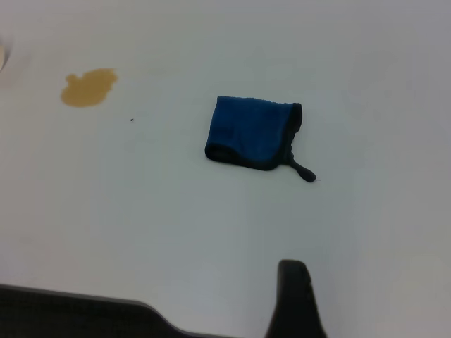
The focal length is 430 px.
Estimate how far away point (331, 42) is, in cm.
66.7
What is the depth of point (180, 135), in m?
0.573
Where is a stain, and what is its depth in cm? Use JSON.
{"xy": [87, 86], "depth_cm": 61.7}
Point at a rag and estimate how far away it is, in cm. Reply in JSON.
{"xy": [254, 134], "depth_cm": 55.7}
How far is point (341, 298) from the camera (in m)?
0.460
